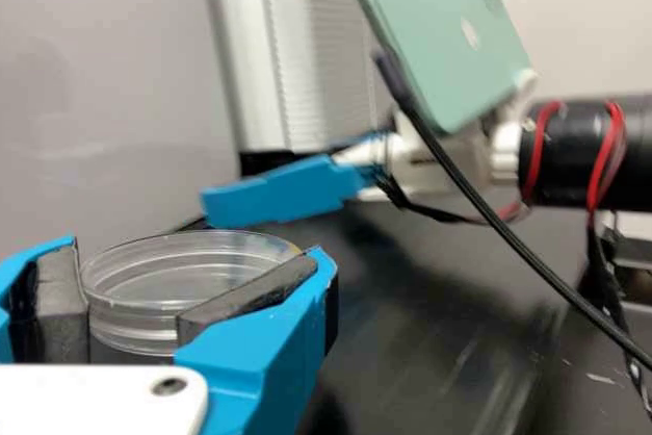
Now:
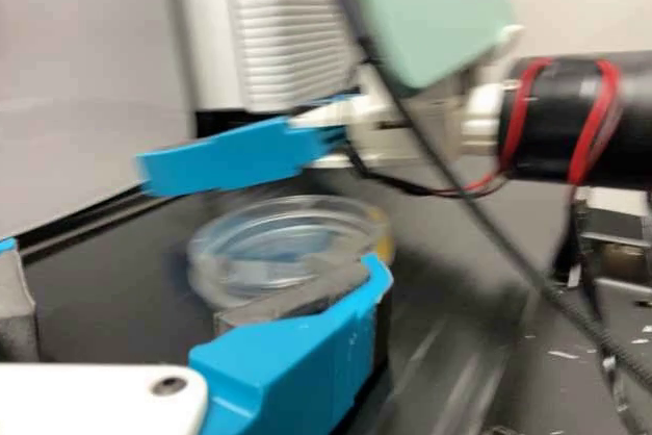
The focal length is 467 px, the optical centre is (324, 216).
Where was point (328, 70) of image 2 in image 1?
[359, 111]
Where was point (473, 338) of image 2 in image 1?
[505, 351]
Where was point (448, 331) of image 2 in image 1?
[482, 345]
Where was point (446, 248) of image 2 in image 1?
[478, 272]
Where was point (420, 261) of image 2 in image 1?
[454, 285]
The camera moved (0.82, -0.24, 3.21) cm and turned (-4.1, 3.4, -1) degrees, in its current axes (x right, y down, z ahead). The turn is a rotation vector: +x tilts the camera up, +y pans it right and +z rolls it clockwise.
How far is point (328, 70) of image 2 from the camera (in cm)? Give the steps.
In image 1: (359, 111)
Lens distortion: small
With the camera's turn undone = (359, 111) rotated by (4.1, -3.4, 1) degrees = (334, 76)
Parallax in x = 334 - 328 = 6 px, too small to triangulate
Depth ≈ 51.8 cm
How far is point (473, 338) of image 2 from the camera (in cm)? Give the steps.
In image 1: (505, 351)
Lens distortion: small
With the camera's turn undone = (505, 351) rotated by (4.1, -3.4, 1) degrees = (469, 316)
Parallax in y = 316 - 338 = -22 px
Pixels from centre = 316 - 216 = 100 px
Depth = (focal length · move down - pixels from centre · move ahead) / parallax = (467 · (-0.24) - 100 · 3.21) / (-22) = (-112.08 - 321) / (-22) = -433.08 / (-22) = 19.7 cm
